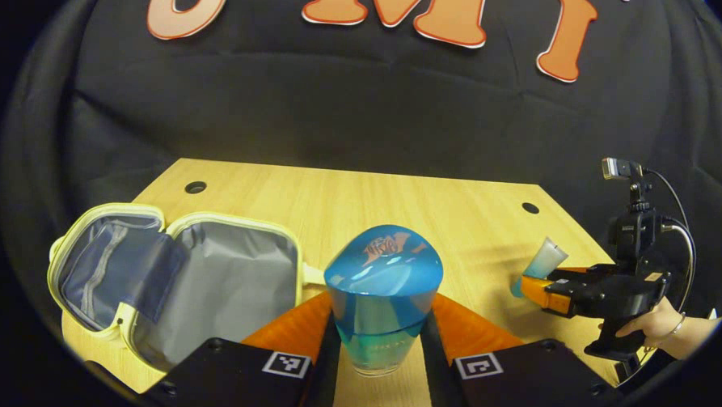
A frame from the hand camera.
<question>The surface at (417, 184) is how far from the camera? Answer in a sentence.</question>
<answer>Along the camera's viewing axis, the surface at (417, 184) is 25.2 in out.</answer>
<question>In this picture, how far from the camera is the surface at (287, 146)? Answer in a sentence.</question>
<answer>The distance from the camera to the surface at (287, 146) is 22.4 in.</answer>
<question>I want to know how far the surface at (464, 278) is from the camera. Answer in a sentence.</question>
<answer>Looking through the camera, the surface at (464, 278) is about 14.9 in away.</answer>
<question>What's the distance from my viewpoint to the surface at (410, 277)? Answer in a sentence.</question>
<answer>From the lens, the surface at (410, 277) is about 3.7 in away.</answer>
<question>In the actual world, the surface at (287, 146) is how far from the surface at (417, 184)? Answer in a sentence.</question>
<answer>From the surface at (287, 146) to the surface at (417, 184) it is 13.3 in.</answer>
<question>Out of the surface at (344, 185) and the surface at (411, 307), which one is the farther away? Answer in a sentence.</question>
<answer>Between the surface at (344, 185) and the surface at (411, 307), the more distant from the lens is the surface at (344, 185).</answer>
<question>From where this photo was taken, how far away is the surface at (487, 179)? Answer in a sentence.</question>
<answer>The camera is separated from the surface at (487, 179) by 26.2 in.</answer>
